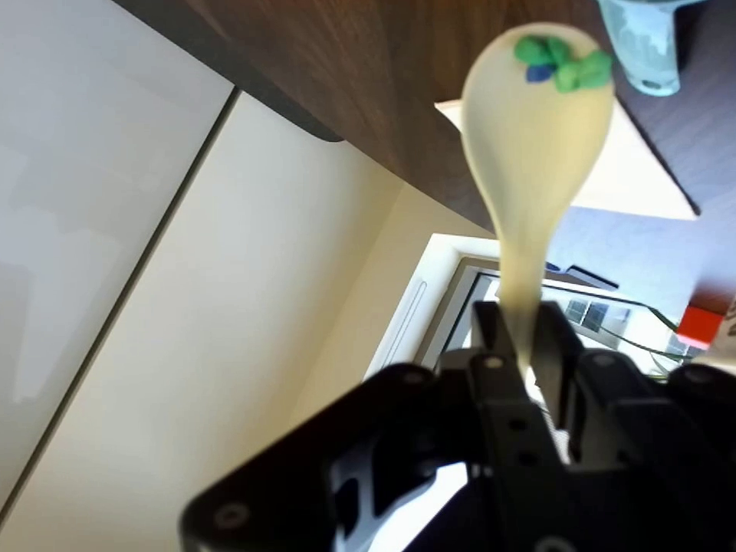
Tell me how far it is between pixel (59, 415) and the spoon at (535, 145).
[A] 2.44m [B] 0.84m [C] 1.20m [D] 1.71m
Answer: [D] 1.71m
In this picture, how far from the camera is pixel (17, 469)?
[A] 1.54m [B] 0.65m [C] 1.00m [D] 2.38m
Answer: [A] 1.54m
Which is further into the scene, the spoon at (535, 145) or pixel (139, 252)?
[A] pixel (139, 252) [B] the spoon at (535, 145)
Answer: [A] pixel (139, 252)
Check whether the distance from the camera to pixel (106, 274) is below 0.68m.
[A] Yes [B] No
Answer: [B] No
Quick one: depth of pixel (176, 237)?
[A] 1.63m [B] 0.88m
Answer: [A] 1.63m
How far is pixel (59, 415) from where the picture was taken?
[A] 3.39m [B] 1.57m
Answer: [B] 1.57m
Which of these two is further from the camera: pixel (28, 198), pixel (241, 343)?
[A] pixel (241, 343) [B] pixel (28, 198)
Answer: [A] pixel (241, 343)
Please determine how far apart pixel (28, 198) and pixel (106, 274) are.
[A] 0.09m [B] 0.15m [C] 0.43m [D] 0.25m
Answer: [D] 0.25m
